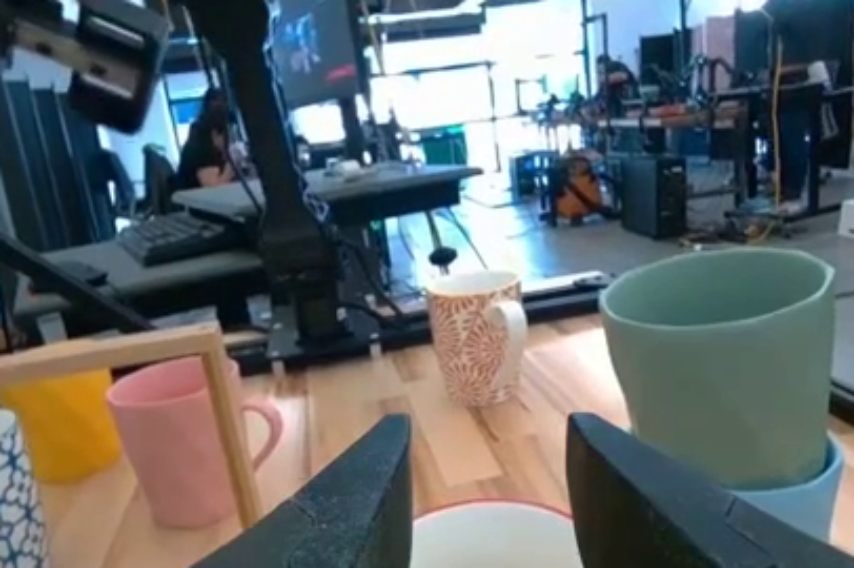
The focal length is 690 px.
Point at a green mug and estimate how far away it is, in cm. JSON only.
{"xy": [720, 419], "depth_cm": 26.0}
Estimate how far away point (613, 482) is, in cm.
8.6
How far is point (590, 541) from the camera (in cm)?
9.4
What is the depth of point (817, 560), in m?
0.06
